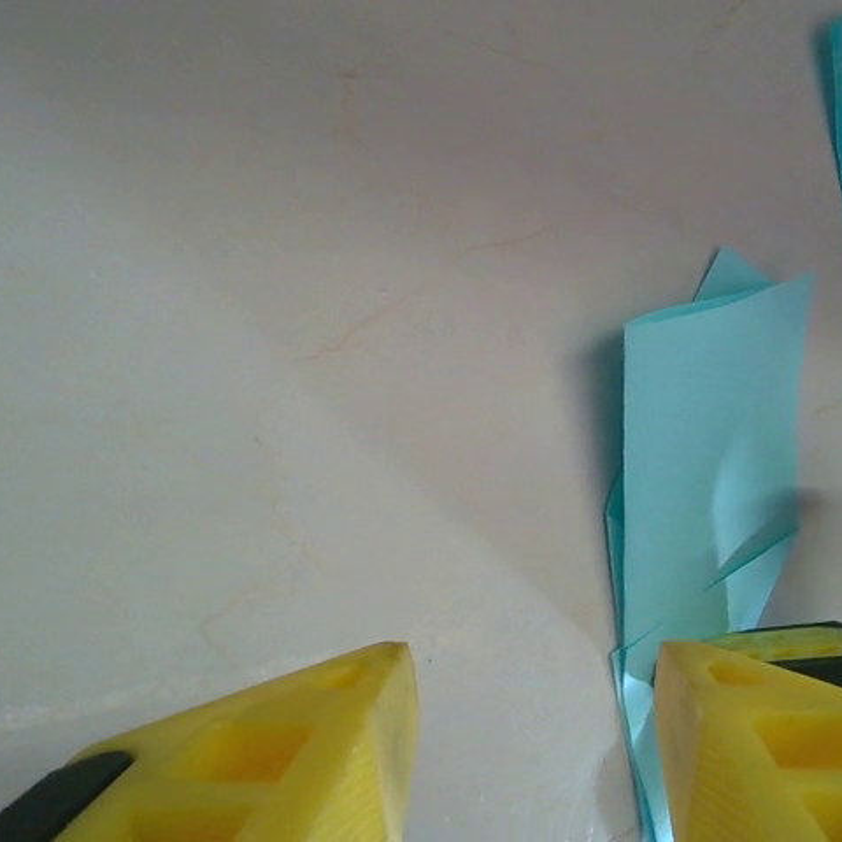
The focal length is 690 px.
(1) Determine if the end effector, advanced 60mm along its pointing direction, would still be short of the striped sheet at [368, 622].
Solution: No striped sheet in view, so I can't say.
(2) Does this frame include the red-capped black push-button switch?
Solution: No
